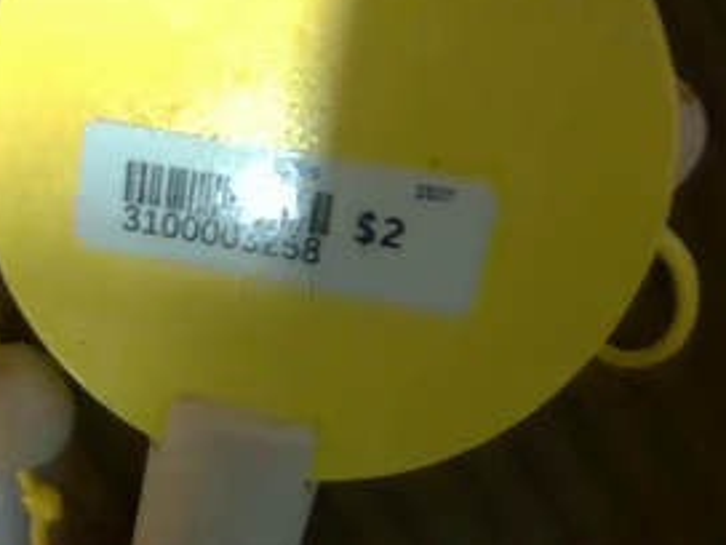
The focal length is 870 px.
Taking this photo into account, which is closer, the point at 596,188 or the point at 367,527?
the point at 596,188

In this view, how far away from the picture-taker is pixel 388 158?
6.3 centimetres

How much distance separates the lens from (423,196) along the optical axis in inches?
2.53

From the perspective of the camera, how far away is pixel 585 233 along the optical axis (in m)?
0.066

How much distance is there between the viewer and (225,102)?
6.1cm

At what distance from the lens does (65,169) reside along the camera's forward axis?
0.062m

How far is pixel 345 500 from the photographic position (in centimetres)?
8.9

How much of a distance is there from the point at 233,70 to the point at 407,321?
2.2 cm

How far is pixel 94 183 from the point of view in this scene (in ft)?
0.204

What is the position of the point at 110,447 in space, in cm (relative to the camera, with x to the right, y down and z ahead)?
(-2.5, 1.7, 8.1)

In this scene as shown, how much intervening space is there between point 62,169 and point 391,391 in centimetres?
3.0

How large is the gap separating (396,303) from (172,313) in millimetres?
17

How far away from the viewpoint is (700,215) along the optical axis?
8.6 cm

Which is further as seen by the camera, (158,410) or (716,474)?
(716,474)

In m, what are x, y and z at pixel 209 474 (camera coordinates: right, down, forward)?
(-0.012, 0.016, 0.069)

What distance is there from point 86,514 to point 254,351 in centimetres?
3.2

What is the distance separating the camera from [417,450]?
0.230 feet

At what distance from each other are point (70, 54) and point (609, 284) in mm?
42

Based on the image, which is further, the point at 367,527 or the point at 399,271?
the point at 367,527

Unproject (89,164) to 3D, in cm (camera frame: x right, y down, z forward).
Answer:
(-2.0, -0.8, 6.2)
